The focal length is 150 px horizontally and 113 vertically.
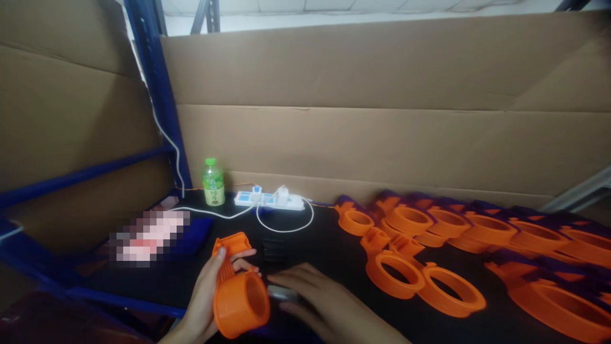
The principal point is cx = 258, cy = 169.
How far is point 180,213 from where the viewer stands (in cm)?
62.7

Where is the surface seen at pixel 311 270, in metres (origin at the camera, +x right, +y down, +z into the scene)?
(0.084, 0.214, 0.243)

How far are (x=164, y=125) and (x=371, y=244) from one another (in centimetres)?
69.3

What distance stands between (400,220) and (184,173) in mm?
673

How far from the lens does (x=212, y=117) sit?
0.429m

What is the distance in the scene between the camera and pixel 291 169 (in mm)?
494

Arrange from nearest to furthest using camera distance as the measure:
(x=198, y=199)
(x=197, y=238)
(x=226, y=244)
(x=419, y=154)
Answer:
(x=226, y=244) < (x=197, y=238) < (x=419, y=154) < (x=198, y=199)

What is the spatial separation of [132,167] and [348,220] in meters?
0.641

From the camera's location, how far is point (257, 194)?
1.742 feet

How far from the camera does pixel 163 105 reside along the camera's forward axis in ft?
1.354

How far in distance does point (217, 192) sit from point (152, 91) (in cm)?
39.4

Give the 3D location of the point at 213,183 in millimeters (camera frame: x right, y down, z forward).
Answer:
(-133, 59, 448)

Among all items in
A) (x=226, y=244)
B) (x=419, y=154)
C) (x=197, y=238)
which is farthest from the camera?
(x=419, y=154)

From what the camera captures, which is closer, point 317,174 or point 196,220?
point 196,220

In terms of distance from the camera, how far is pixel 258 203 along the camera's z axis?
496 mm

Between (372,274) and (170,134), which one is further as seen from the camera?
(170,134)

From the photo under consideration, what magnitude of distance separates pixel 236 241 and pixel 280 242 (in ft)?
0.463

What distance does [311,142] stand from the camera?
438 millimetres

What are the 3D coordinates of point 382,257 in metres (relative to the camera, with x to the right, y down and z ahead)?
(0.249, 0.238, 0.309)

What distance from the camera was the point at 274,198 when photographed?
0.515 meters

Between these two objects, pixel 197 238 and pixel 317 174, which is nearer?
pixel 197 238

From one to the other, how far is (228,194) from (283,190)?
0.679 ft

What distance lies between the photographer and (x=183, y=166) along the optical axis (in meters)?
0.544
